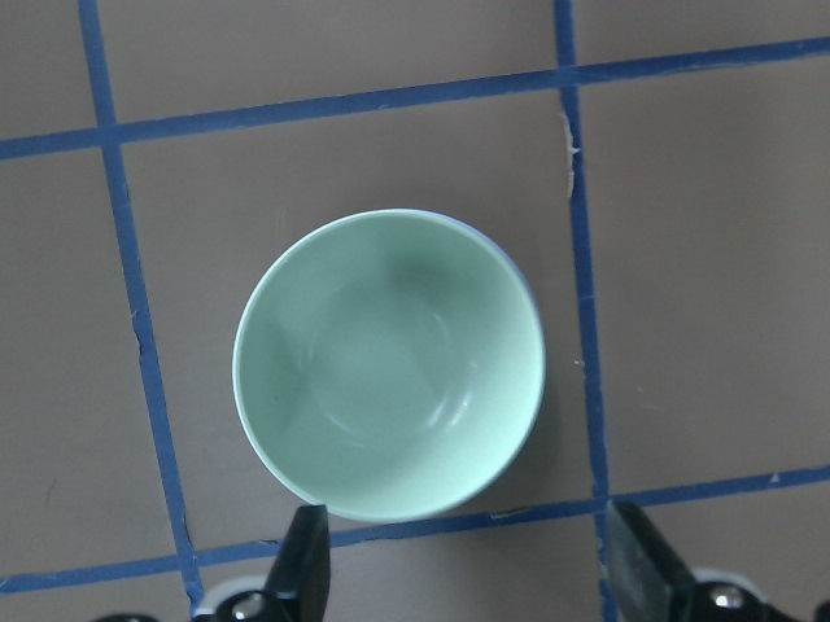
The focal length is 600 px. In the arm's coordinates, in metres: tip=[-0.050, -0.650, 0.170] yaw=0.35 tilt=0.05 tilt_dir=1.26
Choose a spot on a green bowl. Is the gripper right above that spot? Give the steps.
Green bowl: pixel (391, 344)
Where the gripper would land: (434, 399)
Offset right in the picture ≈ -0.023 m
Offset up in the picture ≈ 0.030 m
Picture right, in the arm's axes = (cos(yaw), sin(yaw)) = (cos(0.35), sin(0.35)) = (0.939, 0.343)
Picture up, in the arm's axes = (-sin(yaw), cos(yaw)) = (-0.343, 0.939)
Move = offset right · picture right + offset up · picture up = -0.023 · (0.939, 0.343) + 0.030 · (-0.343, 0.939) = (-0.032, 0.020) m
Target = tip + move = (-0.050, -0.650) + (-0.032, 0.020) = (-0.082, -0.630) m
Length of the move = √((-0.032)² + 0.020²) = 0.038 m
Lined up (within 0.02 m)? 0.038 ≥ 0.02, so no
